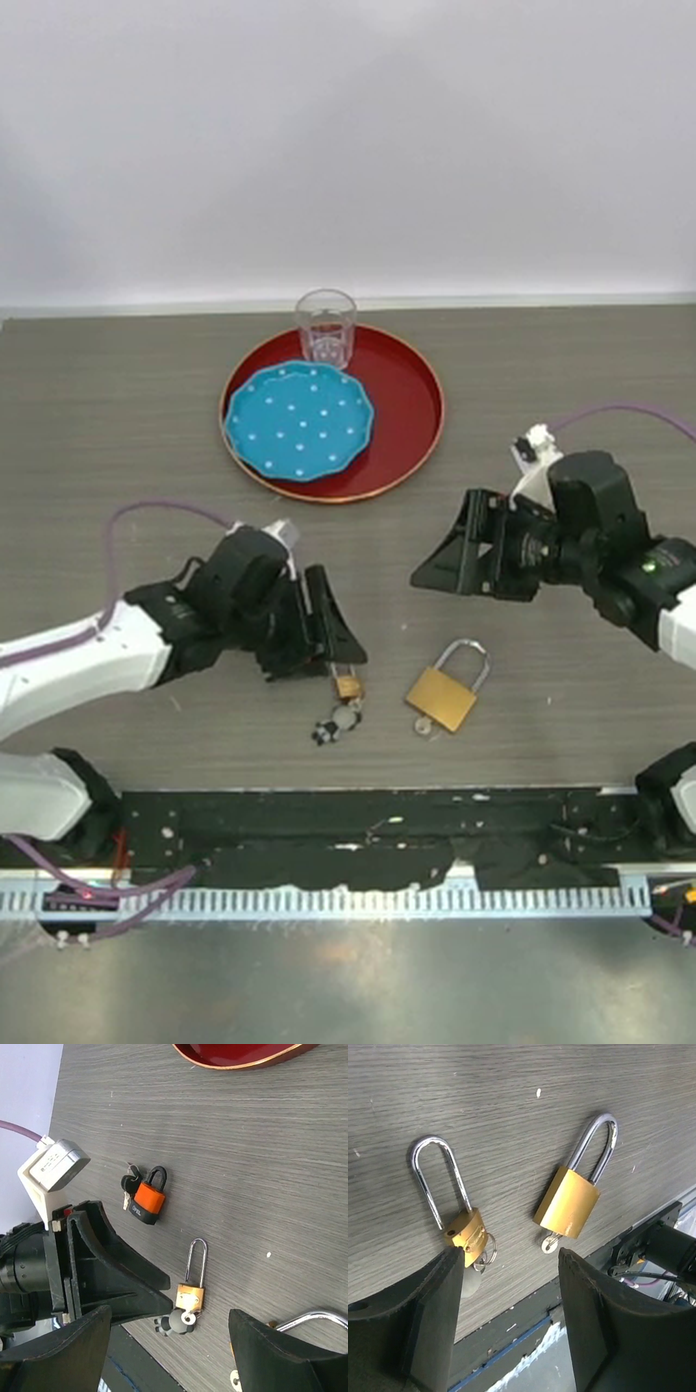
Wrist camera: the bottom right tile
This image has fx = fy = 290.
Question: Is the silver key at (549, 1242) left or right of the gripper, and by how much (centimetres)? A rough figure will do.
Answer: 3 centimetres right

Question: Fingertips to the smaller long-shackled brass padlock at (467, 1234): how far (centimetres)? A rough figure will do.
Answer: 4 centimetres

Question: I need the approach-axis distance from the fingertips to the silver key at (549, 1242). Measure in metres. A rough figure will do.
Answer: 0.06 metres

